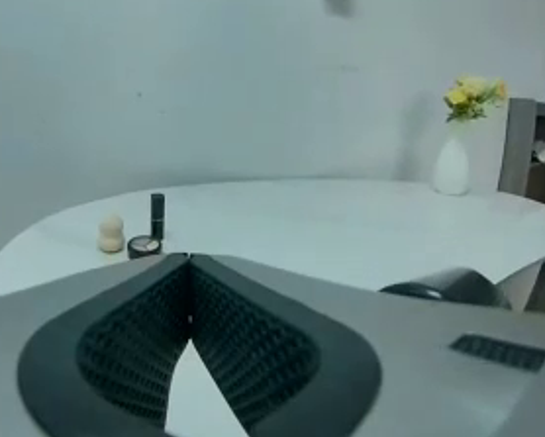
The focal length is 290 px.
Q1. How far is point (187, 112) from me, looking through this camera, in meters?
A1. 0.663

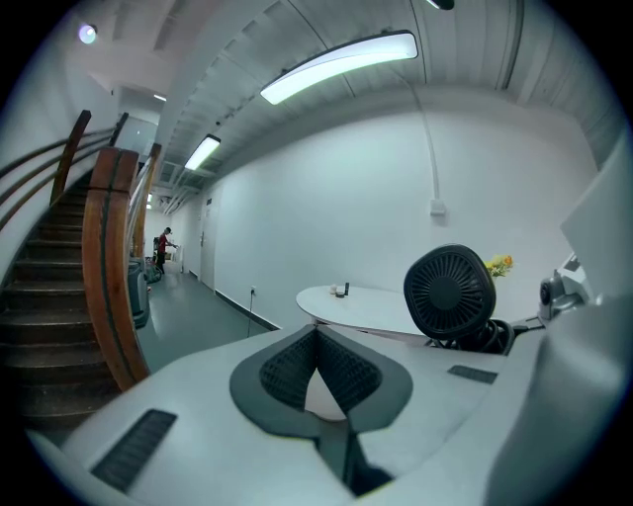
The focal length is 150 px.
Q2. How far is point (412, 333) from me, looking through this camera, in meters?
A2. 0.438

